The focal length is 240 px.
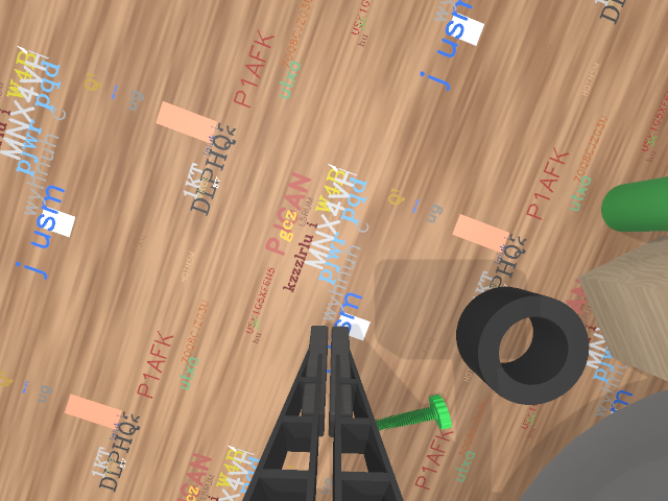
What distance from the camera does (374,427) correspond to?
2.87 inches

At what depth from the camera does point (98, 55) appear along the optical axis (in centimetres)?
11.6

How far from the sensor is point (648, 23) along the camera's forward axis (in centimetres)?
11.9

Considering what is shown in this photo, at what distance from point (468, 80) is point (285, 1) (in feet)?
0.319

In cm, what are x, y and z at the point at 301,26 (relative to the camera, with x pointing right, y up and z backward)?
(-1.6, 10.9, -11.7)

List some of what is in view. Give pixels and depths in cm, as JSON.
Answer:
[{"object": "bolt", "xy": [420, 415], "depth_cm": 12.1}, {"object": "cap", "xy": [638, 206], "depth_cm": 11.0}]

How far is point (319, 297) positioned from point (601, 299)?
141mm

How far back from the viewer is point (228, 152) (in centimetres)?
12.0

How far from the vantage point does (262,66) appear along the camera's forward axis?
0.117m

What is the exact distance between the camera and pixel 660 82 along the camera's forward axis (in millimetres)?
121

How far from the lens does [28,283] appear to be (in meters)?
0.122

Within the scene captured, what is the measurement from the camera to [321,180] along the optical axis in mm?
121

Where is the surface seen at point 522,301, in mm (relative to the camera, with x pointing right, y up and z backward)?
(85, -23, -108)

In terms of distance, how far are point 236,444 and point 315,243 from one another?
11.7 centimetres

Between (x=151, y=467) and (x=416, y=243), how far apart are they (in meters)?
0.186
